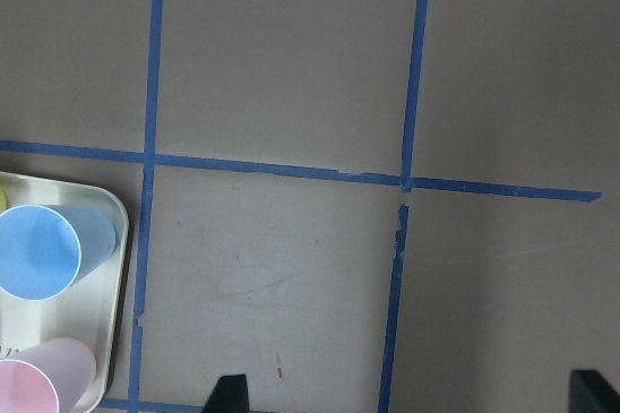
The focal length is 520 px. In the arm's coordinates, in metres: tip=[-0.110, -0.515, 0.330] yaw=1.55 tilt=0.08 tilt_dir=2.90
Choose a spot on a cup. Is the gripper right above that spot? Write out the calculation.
Cup: pixel (46, 377)
Spot straight below the gripper: (375, 242)
Gap right in the picture ~ -0.266 m
Gap up in the picture ~ -0.090 m
Picture right, in the arm's axes = (cos(yaw), sin(yaw)) = (cos(1.55), sin(1.55)) = (0.021, 1.000)
Picture up, in the arm's axes = (-sin(yaw), cos(yaw)) = (-1.000, 0.021)
Move = gap right * picture right + gap up * picture up = -0.266 * (0.021, 1.000) + (-0.090) * (-1.000, 0.021) = (0.084, -0.268) m
Target = tip + move = (-0.110, -0.515) + (0.084, -0.268) = (-0.026, -0.783) m
Length of the move = sqrt(0.084**2 + (-0.268)**2) = 0.281 m
Lined up (within 0.02 m)? 0.281 >= 0.02, so no
